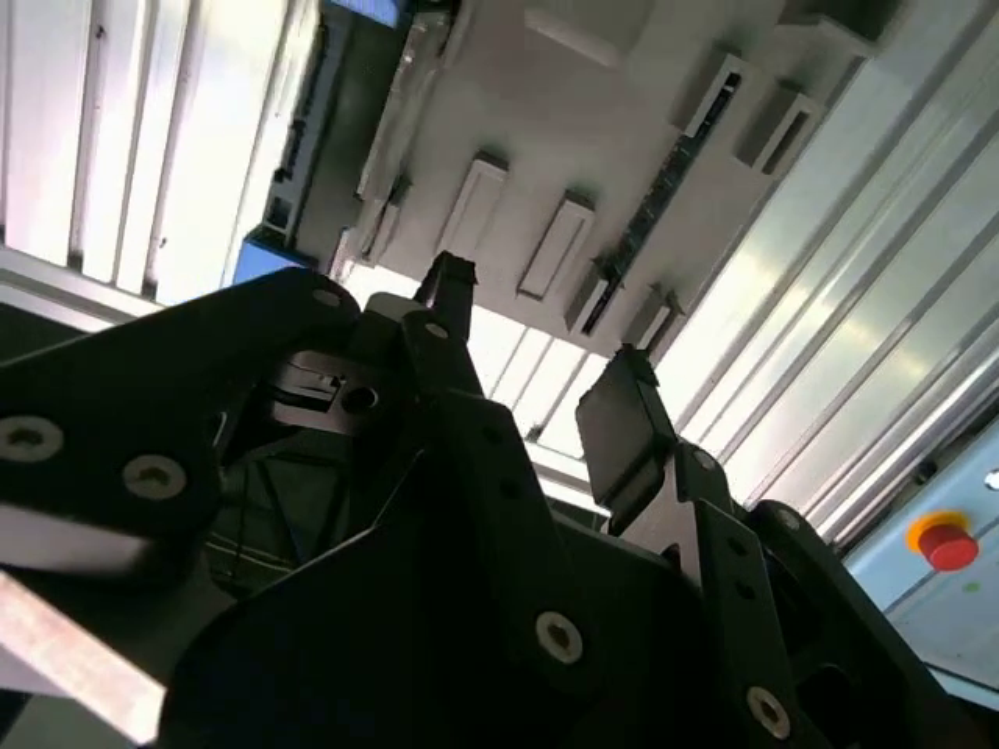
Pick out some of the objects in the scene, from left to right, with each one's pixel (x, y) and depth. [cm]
- blue plastic part: [255, 261], 16.7 cm
- red emergency stop button: [946, 546], 37.0 cm
- blue plastic part: [951, 621], 43.6 cm

